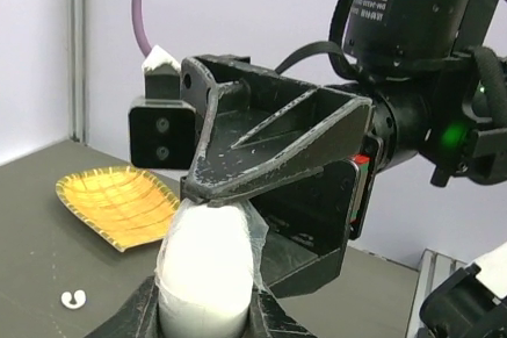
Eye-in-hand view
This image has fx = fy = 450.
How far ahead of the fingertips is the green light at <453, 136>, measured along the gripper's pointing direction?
125 mm

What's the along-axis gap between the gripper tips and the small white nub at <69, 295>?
208 mm

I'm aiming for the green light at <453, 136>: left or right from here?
right

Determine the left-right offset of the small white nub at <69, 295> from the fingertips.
163 mm left

